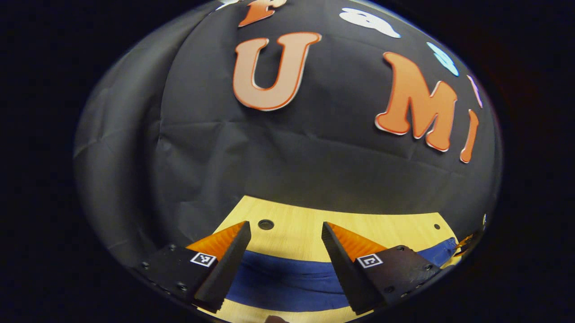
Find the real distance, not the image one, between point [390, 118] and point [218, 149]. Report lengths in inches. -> 22.6
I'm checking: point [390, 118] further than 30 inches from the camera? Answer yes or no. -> no
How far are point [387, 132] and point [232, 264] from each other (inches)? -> 18.7
